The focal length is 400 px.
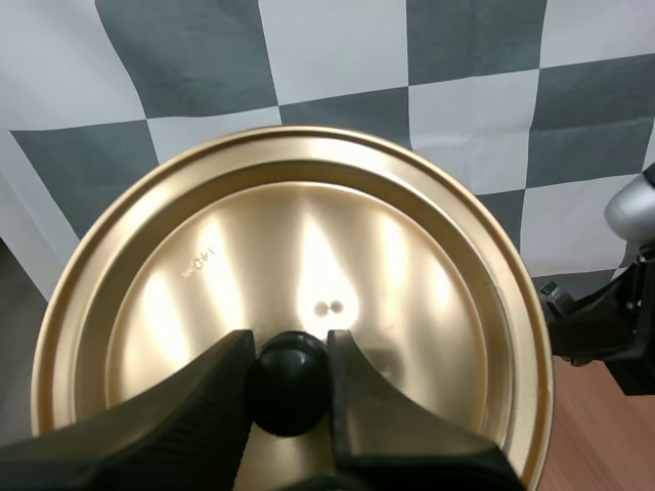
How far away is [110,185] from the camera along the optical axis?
1.582ft

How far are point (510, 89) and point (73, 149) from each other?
20.61 inches

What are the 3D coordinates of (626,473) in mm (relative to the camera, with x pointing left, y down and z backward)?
(-338, 265, -457)

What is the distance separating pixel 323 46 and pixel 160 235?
1.202 ft

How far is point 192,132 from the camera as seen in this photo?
0.47 metres

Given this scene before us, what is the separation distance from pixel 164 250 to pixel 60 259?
20.05 inches

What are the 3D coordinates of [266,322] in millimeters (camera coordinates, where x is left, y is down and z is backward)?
(25, 29, -149)

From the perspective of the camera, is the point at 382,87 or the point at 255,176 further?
the point at 382,87

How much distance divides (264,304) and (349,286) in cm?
3.3

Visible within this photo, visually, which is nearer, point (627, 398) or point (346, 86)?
point (346, 86)

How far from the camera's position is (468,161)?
0.53 meters

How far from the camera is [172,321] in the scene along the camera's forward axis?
0.15 m

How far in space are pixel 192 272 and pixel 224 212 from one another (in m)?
0.03

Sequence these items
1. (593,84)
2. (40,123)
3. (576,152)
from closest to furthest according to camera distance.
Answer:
(40,123)
(593,84)
(576,152)

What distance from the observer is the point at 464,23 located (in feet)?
1.45

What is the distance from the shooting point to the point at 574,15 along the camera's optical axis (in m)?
0.44

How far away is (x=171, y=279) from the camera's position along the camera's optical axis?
0.501 ft

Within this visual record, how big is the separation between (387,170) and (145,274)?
0.333ft

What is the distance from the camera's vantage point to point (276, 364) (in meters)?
0.12

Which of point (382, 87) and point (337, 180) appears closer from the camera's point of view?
point (337, 180)

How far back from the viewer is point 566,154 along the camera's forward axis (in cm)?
52.3

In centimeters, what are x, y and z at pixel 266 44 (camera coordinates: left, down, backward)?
(7.5, -22.0, -43.5)

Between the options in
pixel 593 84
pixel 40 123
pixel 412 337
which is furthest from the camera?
pixel 593 84
